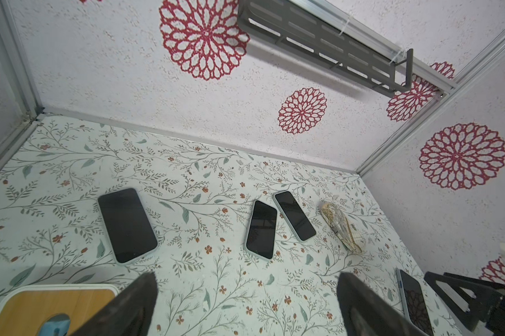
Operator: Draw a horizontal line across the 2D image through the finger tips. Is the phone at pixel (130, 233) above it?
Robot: yes
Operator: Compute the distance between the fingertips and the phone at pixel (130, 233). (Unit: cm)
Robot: 35.5
